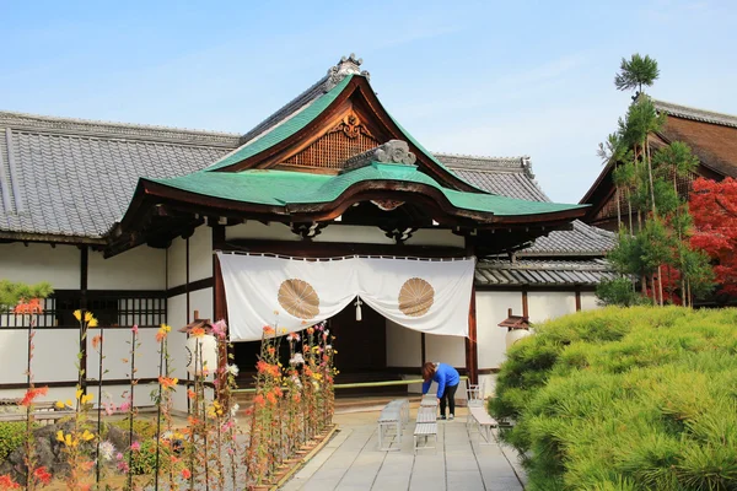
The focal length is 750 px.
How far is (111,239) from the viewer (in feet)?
43.5

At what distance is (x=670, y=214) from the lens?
15.2 m

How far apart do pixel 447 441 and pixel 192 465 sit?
476cm

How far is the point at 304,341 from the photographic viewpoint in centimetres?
1238

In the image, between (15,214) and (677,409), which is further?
(15,214)

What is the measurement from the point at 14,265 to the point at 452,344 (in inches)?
327

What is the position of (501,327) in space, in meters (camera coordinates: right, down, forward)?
(2.62, 1.60, 14.77)

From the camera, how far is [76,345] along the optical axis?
533 inches

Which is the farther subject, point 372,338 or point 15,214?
point 372,338

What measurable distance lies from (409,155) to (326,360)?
4262 mm

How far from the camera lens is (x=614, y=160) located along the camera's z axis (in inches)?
612

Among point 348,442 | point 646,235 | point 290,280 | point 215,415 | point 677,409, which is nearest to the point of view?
point 677,409

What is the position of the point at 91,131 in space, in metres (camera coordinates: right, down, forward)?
(-6.30, -2.58, 17.11)

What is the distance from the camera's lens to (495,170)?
70.4 ft

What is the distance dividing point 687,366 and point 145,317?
12.2 metres

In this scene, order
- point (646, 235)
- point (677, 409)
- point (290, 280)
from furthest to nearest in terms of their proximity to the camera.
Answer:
point (646, 235) > point (290, 280) > point (677, 409)

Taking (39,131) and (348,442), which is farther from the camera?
(39,131)

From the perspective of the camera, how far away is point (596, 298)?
1597 centimetres

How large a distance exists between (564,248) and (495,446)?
927 centimetres

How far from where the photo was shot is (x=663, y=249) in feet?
48.1

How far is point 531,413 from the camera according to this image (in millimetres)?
4566

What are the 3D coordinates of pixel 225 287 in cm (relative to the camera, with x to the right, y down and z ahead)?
(-229, 68, 1202)

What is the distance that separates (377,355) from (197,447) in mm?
10612
